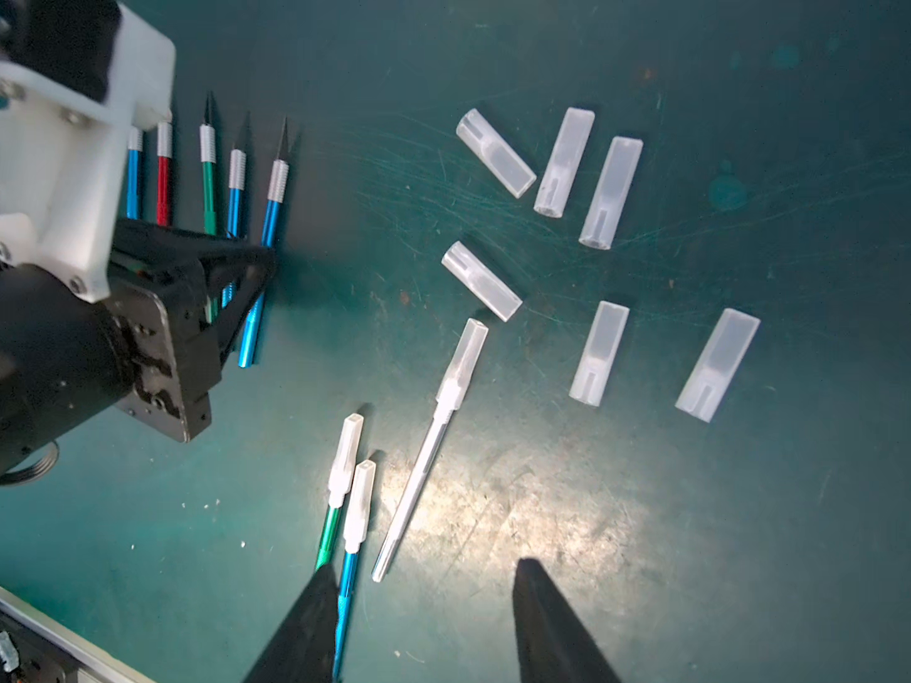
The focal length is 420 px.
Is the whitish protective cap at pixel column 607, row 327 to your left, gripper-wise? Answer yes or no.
No
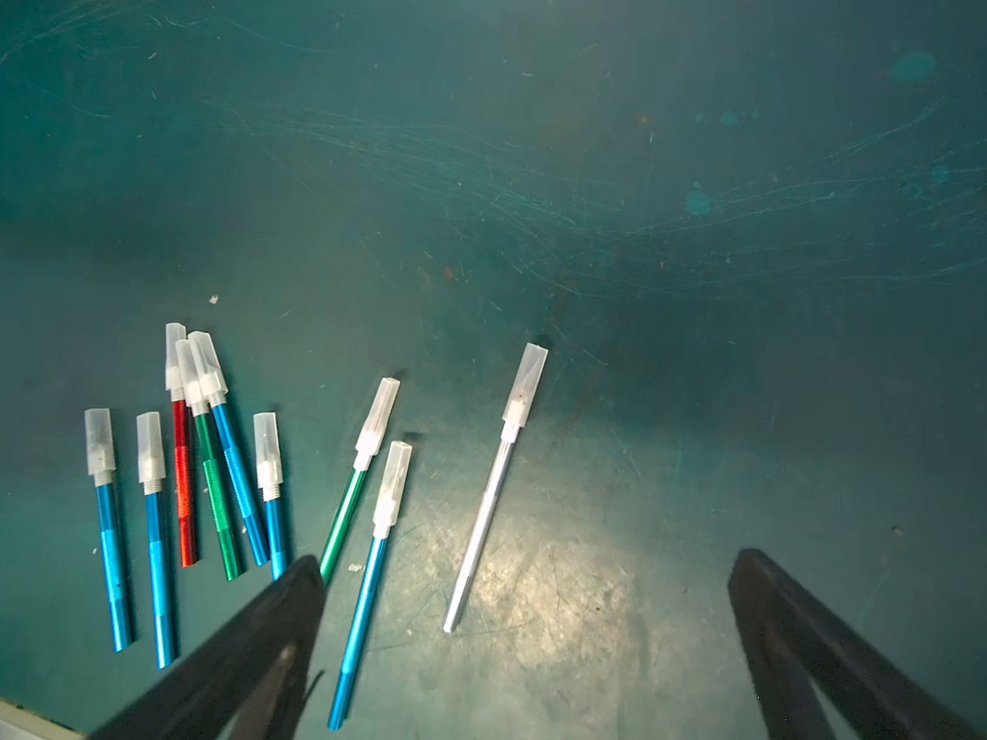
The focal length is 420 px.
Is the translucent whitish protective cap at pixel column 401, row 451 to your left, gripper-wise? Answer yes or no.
Yes
